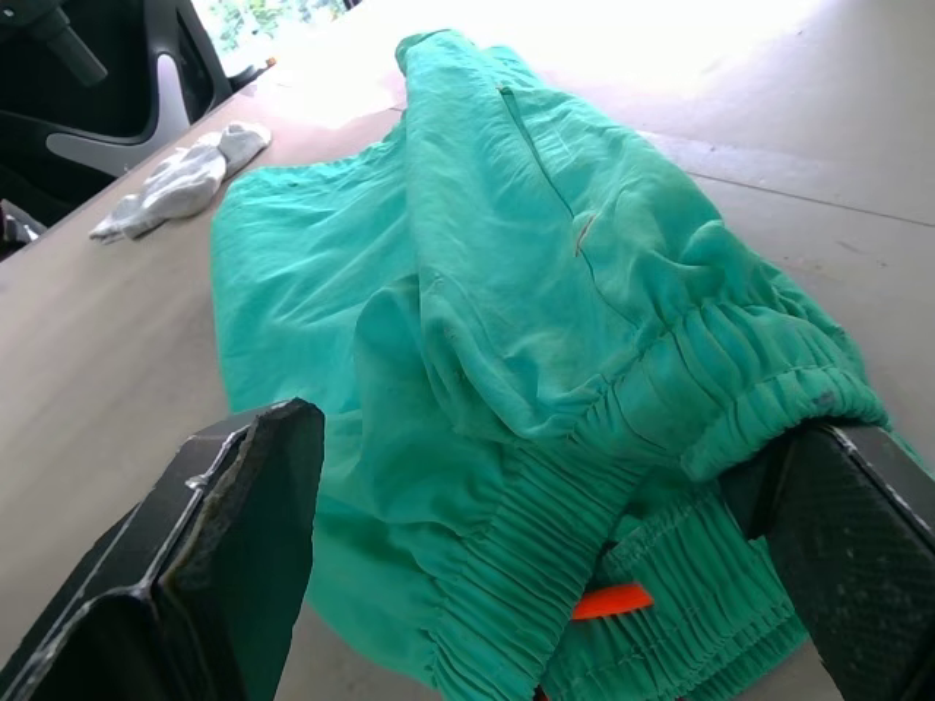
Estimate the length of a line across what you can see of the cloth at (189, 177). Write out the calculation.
Actual size: about 14.0 cm
Edges: (128, 237), (246, 124)
Apparent size = sqrt((246 - 128)^2 + (237 - 124)^2) = 163 px
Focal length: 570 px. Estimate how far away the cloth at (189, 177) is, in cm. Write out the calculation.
Distance from the camera = focal length * actual size / apparent size = 570 * 14.0 / 163 = 49.0 cm
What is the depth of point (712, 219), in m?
0.102
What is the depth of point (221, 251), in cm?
29.6
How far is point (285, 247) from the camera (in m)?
0.286
